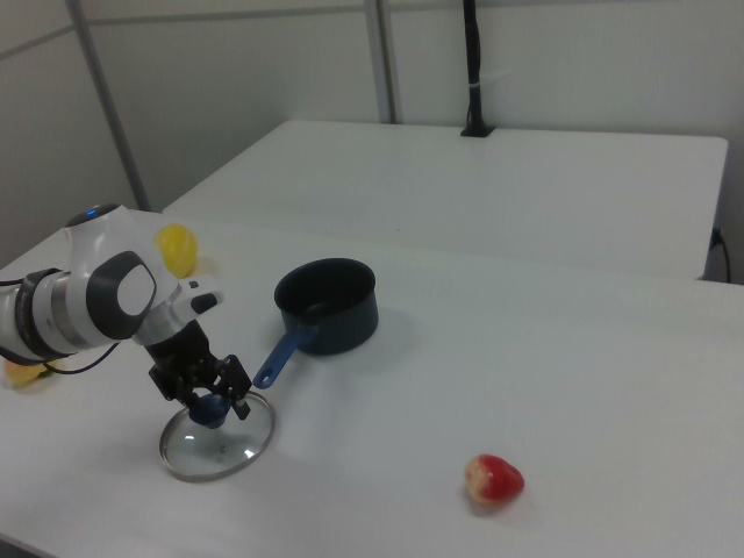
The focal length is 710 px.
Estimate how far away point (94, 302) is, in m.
0.76
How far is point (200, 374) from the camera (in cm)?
96.0
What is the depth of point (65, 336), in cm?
78.2
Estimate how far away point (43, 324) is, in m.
0.78
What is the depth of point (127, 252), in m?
0.83
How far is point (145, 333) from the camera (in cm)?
89.0
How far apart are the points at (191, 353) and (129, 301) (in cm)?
15.9
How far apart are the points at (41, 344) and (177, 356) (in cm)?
17.5
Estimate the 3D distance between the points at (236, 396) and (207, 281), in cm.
16.4
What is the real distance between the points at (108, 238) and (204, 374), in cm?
23.9
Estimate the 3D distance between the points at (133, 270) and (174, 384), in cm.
27.4
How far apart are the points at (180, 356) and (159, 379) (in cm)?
9.8
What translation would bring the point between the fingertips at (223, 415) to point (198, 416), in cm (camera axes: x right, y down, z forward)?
-3.9, 0.3, 0.6
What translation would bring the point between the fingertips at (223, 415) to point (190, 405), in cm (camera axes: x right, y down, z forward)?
-4.7, -1.6, -0.6
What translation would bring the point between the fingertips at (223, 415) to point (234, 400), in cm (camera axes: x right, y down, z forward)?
2.5, -3.1, -5.2
